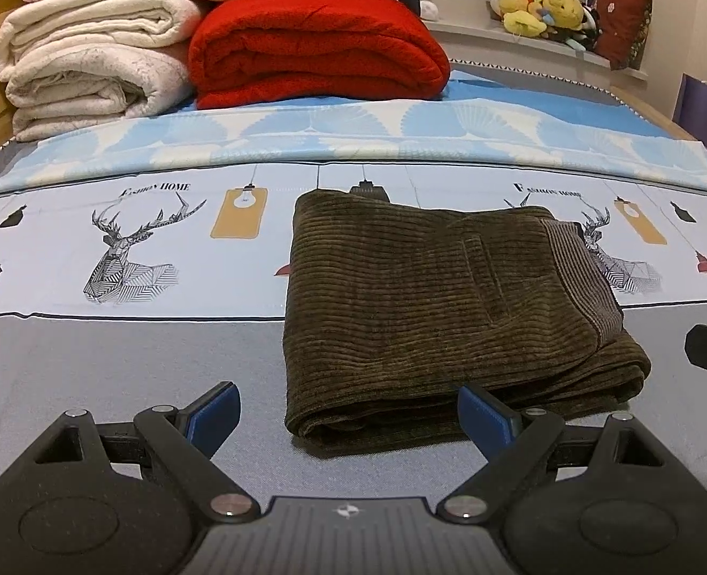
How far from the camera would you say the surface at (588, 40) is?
Approx. 114.3 centimeters.
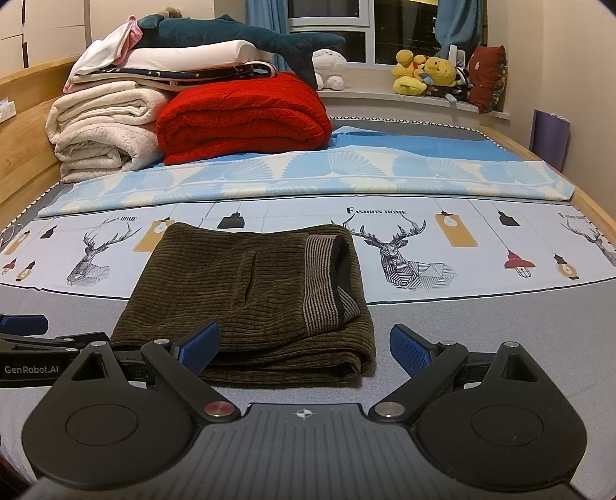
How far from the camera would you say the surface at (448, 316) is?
Approx. 35.6 centimeters.
